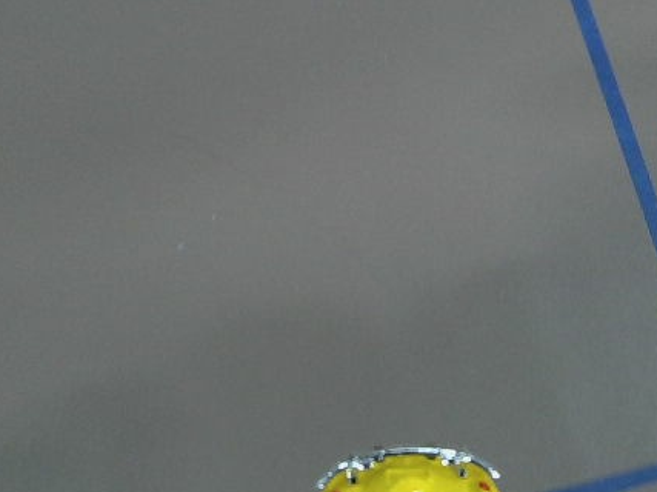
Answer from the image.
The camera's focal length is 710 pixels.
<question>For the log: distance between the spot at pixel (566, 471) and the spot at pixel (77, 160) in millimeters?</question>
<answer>Around 317 mm, point to point.</answer>
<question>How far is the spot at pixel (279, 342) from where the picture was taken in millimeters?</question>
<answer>Close to 385 mm.</answer>
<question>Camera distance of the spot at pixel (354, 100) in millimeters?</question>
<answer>Somewhere near 410 mm.</answer>
